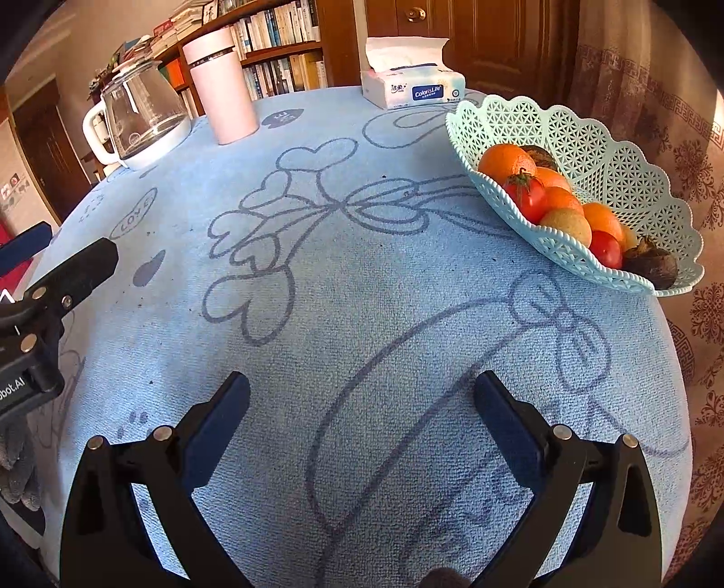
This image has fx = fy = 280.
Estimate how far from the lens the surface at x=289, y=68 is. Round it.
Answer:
Close to 83 cm.
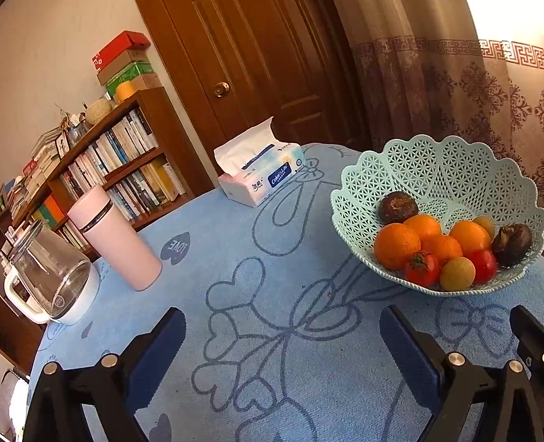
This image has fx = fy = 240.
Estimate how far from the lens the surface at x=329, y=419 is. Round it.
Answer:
Close to 12 cm.
